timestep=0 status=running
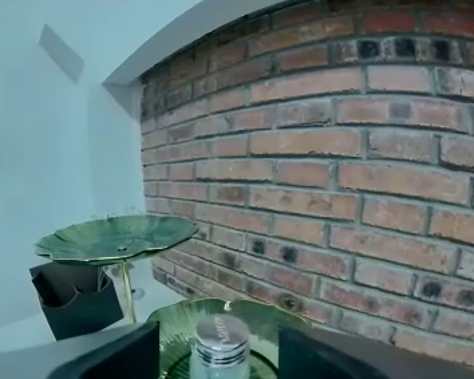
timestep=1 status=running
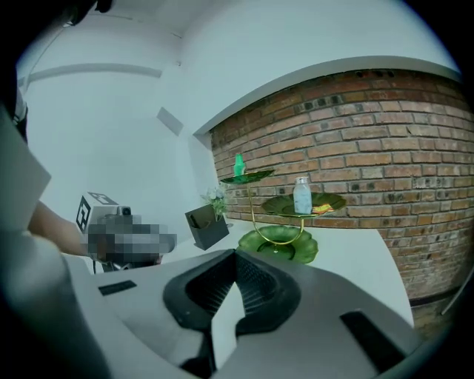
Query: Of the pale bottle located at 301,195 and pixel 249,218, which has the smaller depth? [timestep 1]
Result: The pale bottle located at 301,195
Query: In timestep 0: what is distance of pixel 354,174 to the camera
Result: 0.350 m
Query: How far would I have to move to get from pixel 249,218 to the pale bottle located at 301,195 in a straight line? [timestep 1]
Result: 0.597 m
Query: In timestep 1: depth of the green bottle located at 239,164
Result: 0.326 m
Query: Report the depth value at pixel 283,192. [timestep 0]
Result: 0.430 m
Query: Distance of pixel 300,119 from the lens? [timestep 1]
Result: 0.454 m
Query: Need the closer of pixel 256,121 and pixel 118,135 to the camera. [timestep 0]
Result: Pixel 256,121
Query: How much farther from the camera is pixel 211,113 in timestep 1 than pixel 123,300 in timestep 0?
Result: 0.179 m
